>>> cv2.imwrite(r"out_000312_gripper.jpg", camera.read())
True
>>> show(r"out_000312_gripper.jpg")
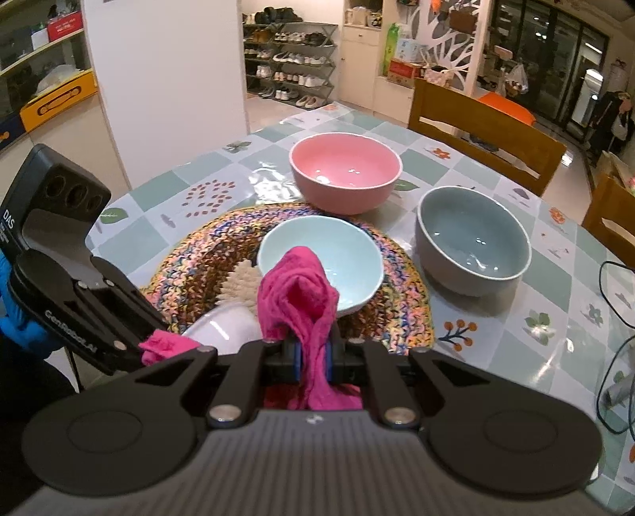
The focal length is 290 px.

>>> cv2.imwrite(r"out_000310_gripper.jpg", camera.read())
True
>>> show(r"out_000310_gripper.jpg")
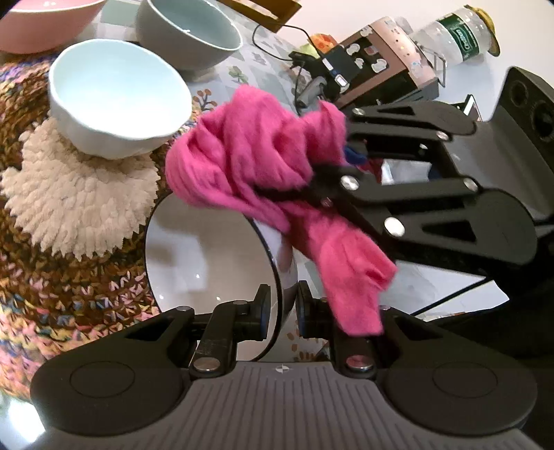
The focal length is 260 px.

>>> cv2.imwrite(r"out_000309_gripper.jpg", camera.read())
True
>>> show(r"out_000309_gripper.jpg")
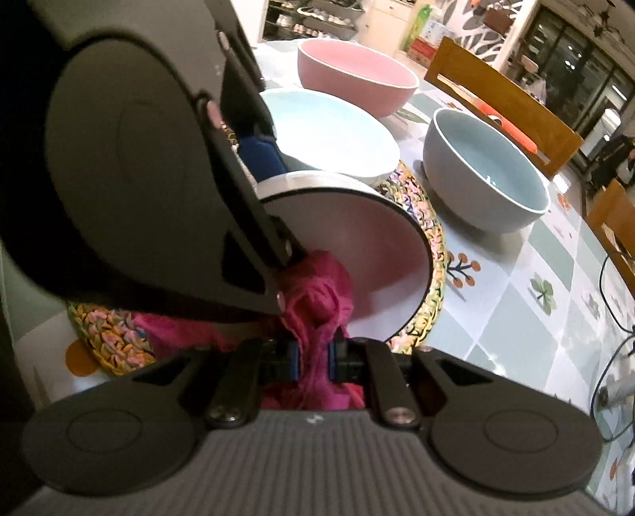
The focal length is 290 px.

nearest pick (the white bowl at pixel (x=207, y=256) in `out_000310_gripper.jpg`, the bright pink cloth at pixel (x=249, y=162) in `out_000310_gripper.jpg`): bright pink cloth
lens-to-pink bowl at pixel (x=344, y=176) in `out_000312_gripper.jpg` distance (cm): 45.0
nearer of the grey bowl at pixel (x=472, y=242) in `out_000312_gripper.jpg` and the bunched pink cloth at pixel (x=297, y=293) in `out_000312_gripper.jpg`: bunched pink cloth
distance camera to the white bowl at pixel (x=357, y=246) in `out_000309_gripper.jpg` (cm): 13.8
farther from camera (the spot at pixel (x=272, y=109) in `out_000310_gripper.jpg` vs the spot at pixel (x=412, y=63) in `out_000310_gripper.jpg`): spot at pixel (x=412, y=63) in `out_000310_gripper.jpg`
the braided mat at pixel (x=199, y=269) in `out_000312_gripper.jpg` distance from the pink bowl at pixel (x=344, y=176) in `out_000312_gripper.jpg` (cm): 25.8
